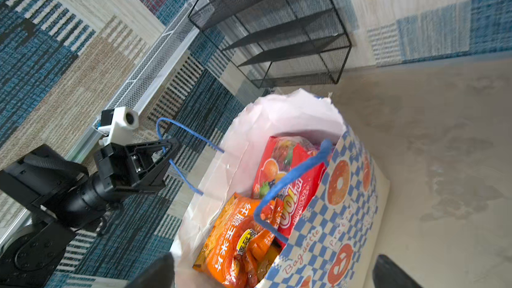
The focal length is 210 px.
Input: In the camera image, which side of the orange snack packet seen at x=228, y=259 is the gripper on: left or right?
Output: right
Input: Picture the gripper moving 60 mm forward the way it points: would its fingertips end up past the orange snack packet seen at x=228, y=259?
Output: no
